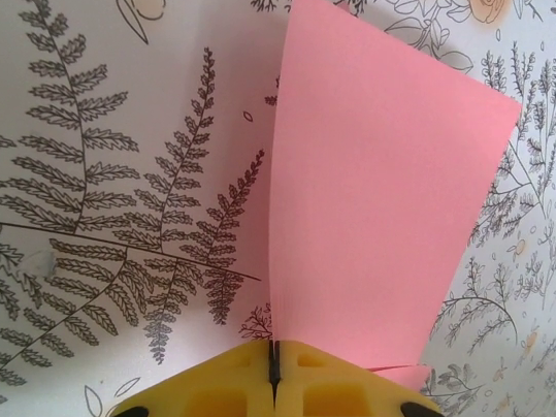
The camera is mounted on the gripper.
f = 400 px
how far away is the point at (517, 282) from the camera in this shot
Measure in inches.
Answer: 9.1
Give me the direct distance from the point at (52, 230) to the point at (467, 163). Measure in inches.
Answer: 5.2
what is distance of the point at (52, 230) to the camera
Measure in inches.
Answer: 3.2
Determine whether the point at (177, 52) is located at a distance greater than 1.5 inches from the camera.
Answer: yes
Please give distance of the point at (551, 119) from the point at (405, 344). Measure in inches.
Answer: 5.3
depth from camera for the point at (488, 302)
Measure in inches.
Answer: 8.5
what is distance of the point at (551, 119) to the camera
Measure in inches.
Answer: 7.9
